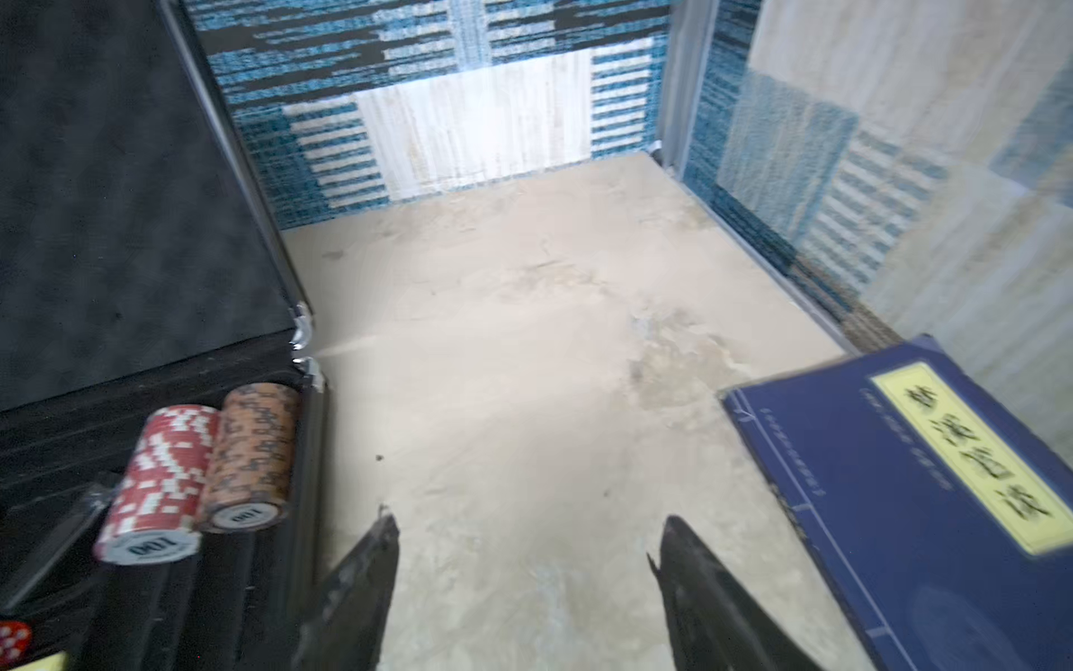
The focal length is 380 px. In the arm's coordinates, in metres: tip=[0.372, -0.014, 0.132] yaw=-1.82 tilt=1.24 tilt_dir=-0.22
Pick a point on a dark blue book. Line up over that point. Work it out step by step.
Dark blue book: pixel (930, 511)
Going straight down, the gripper lands at: (559, 635)
Gap right in the picture: about 0.193 m
Gap up in the picture: about 0.045 m
Picture right, in the arm's axes = (cos(yaw), sin(yaw)) = (cos(-1.82), sin(-1.82)) = (-0.247, -0.969)
Picture up, in the arm's axes = (-sin(yaw), cos(yaw)) = (0.969, -0.247)
Move = gap right * picture right + gap up * picture up = 0.193 * (-0.247, -0.969) + 0.045 * (0.969, -0.247) = (-0.004, -0.198) m
New position = tip + move = (0.372, -0.014) + (-0.004, -0.198) = (0.368, -0.212) m
Length of the move = sqrt((-0.004)^2 + (-0.198)^2) = 0.198 m
Lined up already (within 0.02 m)? 0.198 >= 0.02, so no
